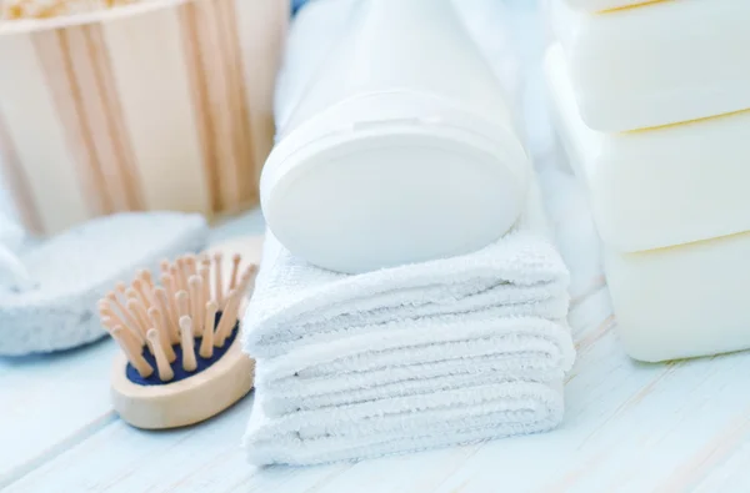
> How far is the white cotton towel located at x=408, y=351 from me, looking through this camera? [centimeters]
Estimated at 33.8 centimeters.
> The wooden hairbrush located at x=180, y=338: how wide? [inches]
Probably around 2.0 inches.
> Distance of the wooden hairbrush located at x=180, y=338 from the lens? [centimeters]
It's 38.0 centimeters away.
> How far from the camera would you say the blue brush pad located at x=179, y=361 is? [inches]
Roughly 14.7 inches.
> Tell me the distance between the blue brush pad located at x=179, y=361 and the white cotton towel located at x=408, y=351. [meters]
I'd say 0.076 meters.
